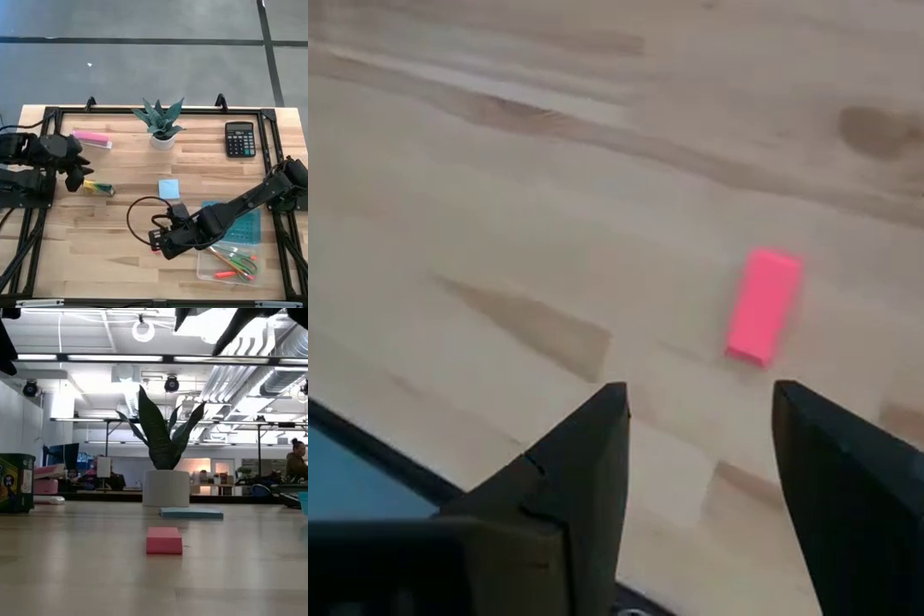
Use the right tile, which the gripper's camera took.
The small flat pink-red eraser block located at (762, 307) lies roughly 5.2 in from the fingertips.
